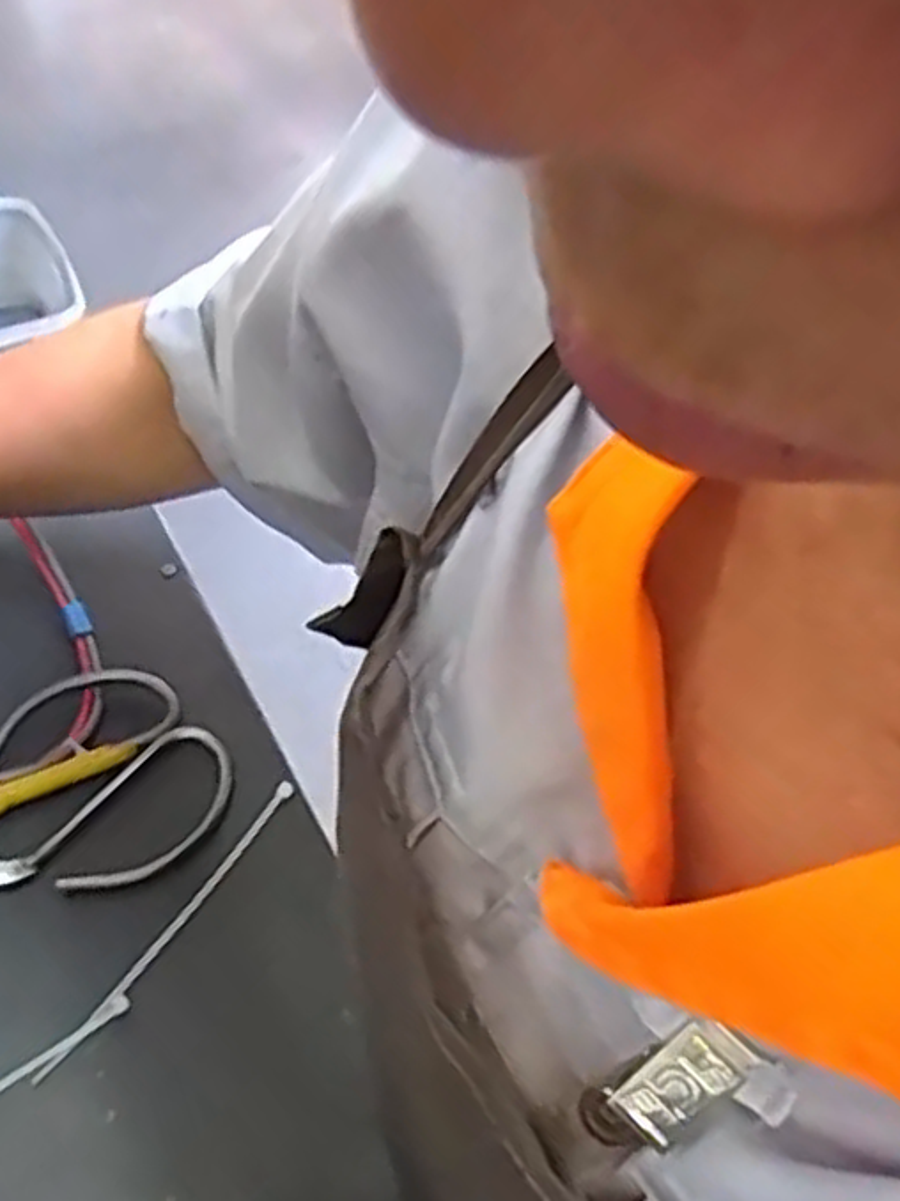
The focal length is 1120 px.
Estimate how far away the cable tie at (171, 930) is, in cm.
42.7
